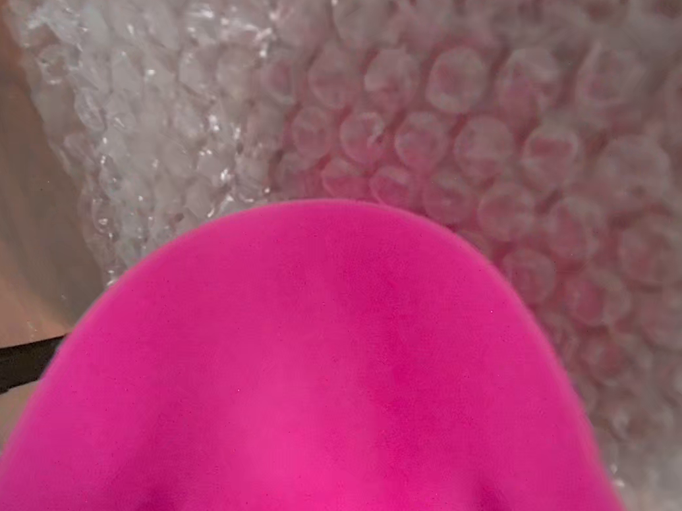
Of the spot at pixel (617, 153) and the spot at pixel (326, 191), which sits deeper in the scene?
the spot at pixel (326, 191)
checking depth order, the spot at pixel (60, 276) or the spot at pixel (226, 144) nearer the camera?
the spot at pixel (226, 144)
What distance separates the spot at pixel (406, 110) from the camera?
74 mm
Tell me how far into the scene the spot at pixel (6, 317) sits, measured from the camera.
184 mm
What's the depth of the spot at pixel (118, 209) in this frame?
117 mm
